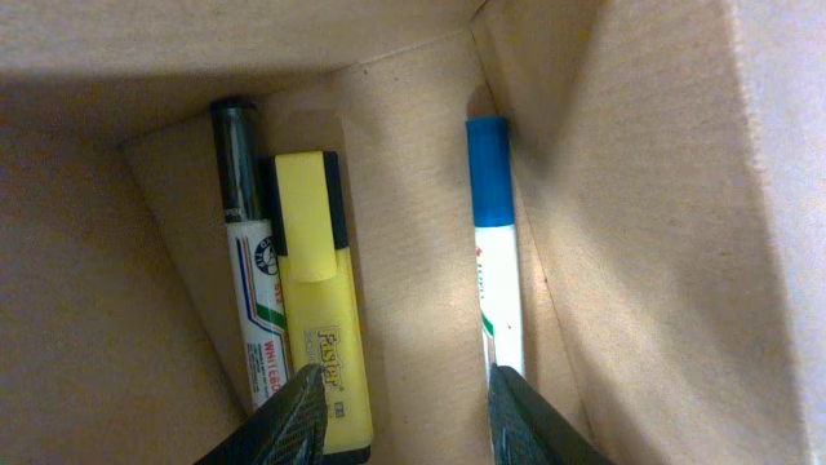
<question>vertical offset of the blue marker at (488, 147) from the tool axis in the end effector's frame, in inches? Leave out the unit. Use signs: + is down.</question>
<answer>-1.5</answer>
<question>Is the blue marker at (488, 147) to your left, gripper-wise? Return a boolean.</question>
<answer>false</answer>
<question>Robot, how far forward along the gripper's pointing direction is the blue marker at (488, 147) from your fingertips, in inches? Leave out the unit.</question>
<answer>2.9</answer>
